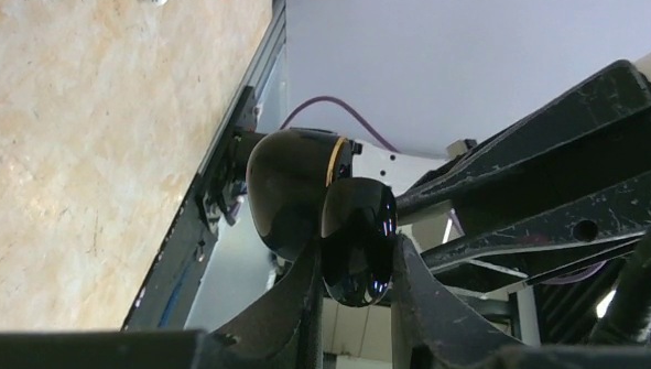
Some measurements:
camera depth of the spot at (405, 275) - 4.4 in
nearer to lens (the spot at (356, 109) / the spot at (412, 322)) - the spot at (412, 322)
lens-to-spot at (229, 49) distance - 21.2 in
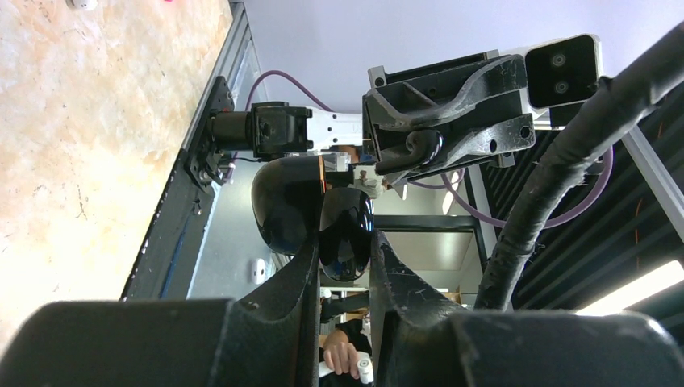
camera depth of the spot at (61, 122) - 10.8 in
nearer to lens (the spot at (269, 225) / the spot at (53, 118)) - the spot at (269, 225)
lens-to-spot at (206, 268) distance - 21.0 in
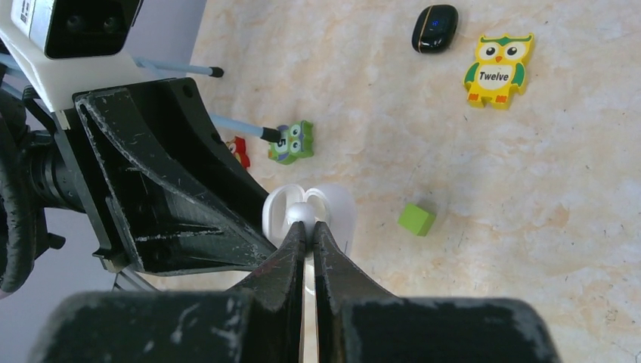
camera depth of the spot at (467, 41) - 13.8 in
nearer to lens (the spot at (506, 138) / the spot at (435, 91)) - the spot at (506, 138)
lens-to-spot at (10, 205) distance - 7.7 in
